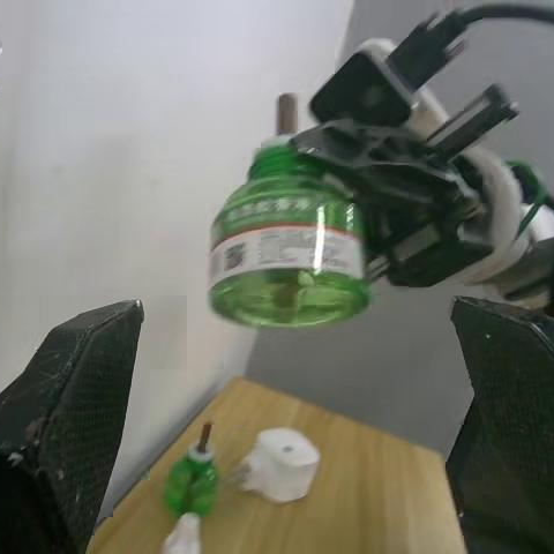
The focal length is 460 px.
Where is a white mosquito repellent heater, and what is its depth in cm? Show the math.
Position in the image: (277, 464)
Edge pixels: (265, 499), (293, 429)
Size in pixels = sqrt((293 - 265)**2 + (499 - 429)**2) = 75 px
Physical size ~ 6.3 cm
Distance from the camera = focal length * physical size / size in pixels = 460 * 6.3 / 75 = 38.6 cm
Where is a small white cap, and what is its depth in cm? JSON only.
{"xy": [185, 536], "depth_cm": 26.4}
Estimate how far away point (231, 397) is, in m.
0.522
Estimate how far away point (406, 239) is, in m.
0.169
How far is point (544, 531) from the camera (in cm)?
6.9
